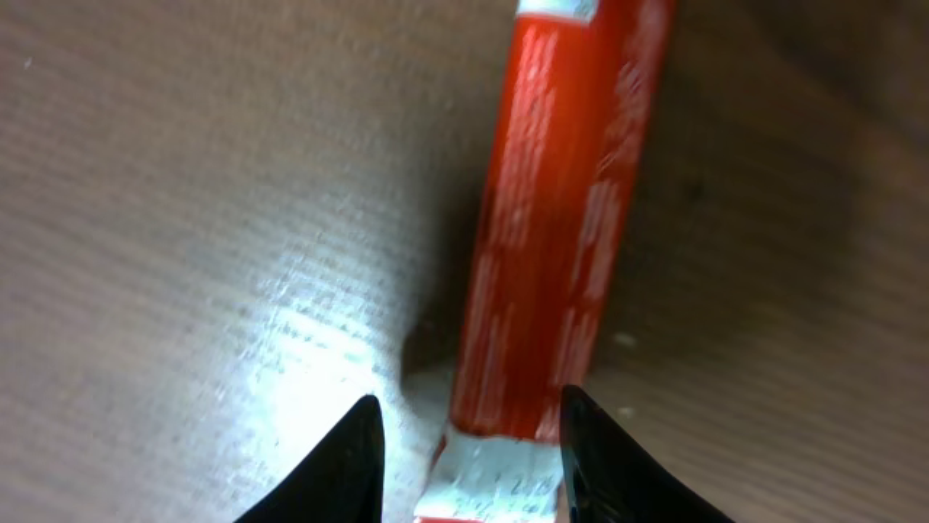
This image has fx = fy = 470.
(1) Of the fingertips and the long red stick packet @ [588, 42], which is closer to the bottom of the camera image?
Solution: the fingertips
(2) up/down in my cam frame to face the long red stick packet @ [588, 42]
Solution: up
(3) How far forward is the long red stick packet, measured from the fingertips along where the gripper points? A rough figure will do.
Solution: 0.02 metres
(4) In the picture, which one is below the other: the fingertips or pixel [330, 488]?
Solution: pixel [330, 488]
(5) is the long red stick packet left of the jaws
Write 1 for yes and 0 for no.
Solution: 0
